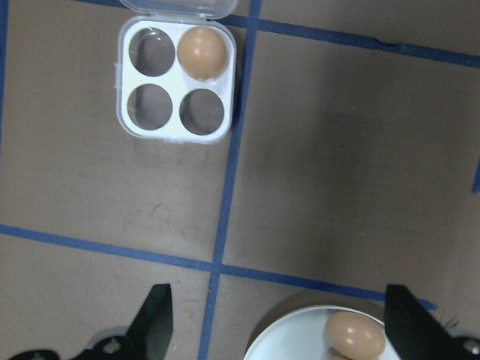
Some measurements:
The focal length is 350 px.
Prompt: Once the picture is given a quarter turn to the left, is the tray egg at (202, 53) positioned higher or lower than the plate egg at (354, 336)?
Response: lower

Prompt: Suppose the image were accidentally flipped horizontally. Would the plate egg at (354, 336) then show up to the right or left of the tray egg at (202, 53)?
Response: left

Prompt: If the picture were mirrored top-to-bottom, would the tray egg at (202, 53) then sit nearer the bottom edge than the plate egg at (354, 336)?
Response: yes

